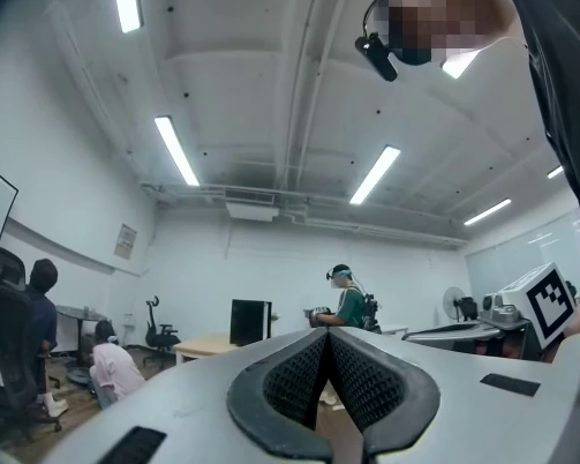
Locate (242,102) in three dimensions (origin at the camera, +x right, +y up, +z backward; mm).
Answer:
(-682, 1712, -2059)

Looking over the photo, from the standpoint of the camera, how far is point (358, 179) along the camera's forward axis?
3.387 m

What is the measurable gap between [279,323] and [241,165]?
118.35 inches

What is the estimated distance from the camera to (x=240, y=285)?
329.8cm

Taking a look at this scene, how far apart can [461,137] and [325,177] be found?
268.3 centimetres

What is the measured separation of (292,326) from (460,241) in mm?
4913

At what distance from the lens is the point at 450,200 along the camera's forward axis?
3433 millimetres

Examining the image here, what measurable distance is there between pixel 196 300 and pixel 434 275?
5585 millimetres

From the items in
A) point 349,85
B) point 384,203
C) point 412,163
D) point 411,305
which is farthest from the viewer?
point 384,203

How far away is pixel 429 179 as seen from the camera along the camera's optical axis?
2991 millimetres

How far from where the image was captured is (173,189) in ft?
10.655

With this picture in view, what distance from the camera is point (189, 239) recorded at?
3.597 m

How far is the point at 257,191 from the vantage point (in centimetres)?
295.4

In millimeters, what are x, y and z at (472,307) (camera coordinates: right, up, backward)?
(4124, -1745, -2464)

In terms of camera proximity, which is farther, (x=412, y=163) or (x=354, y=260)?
(x=354, y=260)

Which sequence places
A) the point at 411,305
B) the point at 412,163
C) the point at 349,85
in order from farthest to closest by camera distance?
the point at 411,305
the point at 412,163
the point at 349,85

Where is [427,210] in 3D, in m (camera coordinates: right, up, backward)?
(3.885, 0.675, -4.041)

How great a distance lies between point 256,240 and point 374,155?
2.847 meters

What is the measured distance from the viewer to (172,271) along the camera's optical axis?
3286 mm

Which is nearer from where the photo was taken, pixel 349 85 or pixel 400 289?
pixel 349 85

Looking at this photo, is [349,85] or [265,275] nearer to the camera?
[349,85]

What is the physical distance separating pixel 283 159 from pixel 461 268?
228.25 inches

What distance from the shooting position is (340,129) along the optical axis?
7.984 feet
